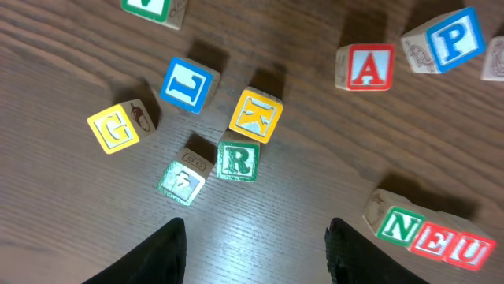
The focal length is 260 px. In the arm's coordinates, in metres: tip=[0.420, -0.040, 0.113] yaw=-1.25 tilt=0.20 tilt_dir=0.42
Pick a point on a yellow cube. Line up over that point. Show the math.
Yellow cube: at (260, 107)
Going straight down, the gripper lands at: (255, 156)
Offset right in the image ~ 0.003 m
Offset up in the image ~ 0.035 m
Image right, in the arm's axes = (cos(yaw), sin(yaw)) = (cos(-1.25), sin(-1.25)) = (0.315, -0.949)
Image up, in the arm's axes = (-sin(yaw), cos(yaw)) = (0.949, 0.315)
Move = offset right * image right + offset up * image up = 0.003 * (0.315, -0.949) + 0.035 * (0.949, 0.315) = (0.034, 0.008) m
Goal = tip + move = (0.420, -0.040) + (0.034, 0.008) = (0.454, -0.032) m
Distance to move = sqrt(0.034**2 + 0.008**2) = 0.035 m
Already lined up (within 0.02 m)? 0.035 >= 0.02, so no
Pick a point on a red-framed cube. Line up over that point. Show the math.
Red-framed cube: at (365, 60)
Going straight down, the gripper lands at: (255, 156)
Offset right in the image ~ 0.070 m
Offset up in the image ~ 0.066 m
Image right, in the arm's axes = (cos(yaw), sin(yaw)) = (cos(-1.25), sin(-1.25)) = (0.315, -0.949)
Image up, in the arm's axes = (-sin(yaw), cos(yaw)) = (0.949, 0.315)
Move = offset right * image right + offset up * image up = 0.070 * (0.315, -0.949) + 0.066 * (0.949, 0.315) = (0.085, -0.046) m
Goal = tip + move = (0.420, -0.040) + (0.085, -0.046) = (0.505, -0.086) m
Distance to move = sqrt(0.085**2 + (-0.046)**2) = 0.097 m
Already lined up (within 0.02 m)? 0.097 >= 0.02, so no
